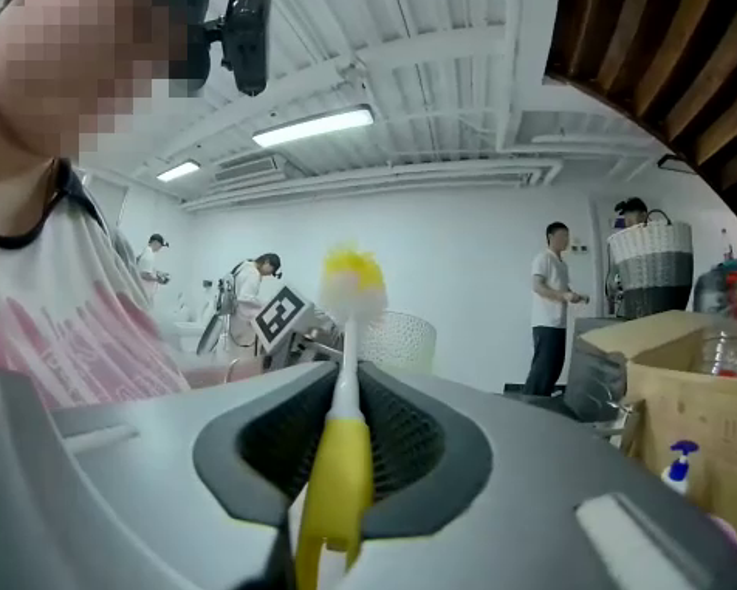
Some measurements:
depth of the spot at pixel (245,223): 3.303 m
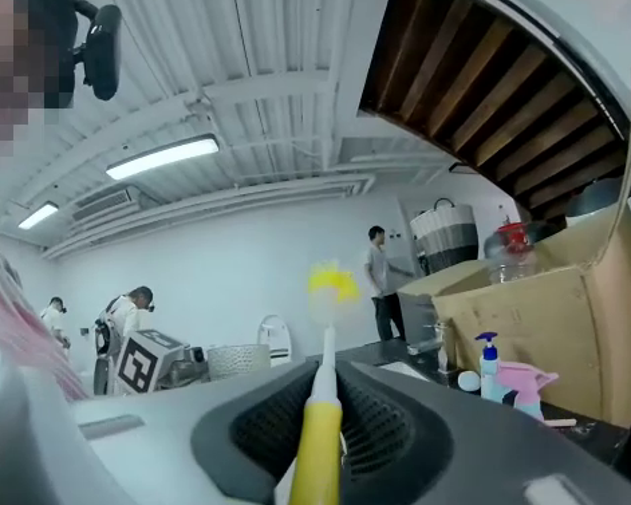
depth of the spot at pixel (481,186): 2.789 m
